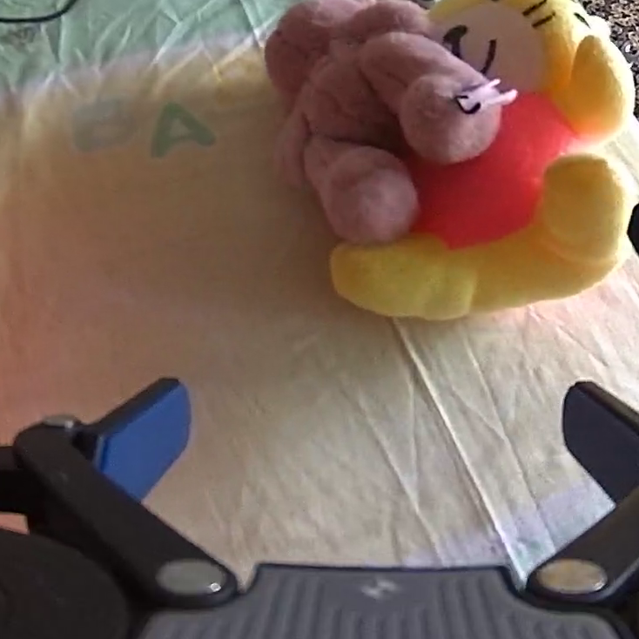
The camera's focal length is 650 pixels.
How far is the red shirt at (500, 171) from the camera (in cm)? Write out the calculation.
Real span ≈ 7.8 cm
Edges: (411, 226), (571, 129)
Span in the image = √((571 − 411)² + (226 − 129)²) = 187 px
Depth = focal length × real span / span in the image = 650 × 7.8 / 187 = 27.1 cm
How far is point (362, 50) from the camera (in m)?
0.27
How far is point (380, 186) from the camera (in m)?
0.24
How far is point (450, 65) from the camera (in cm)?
24.4
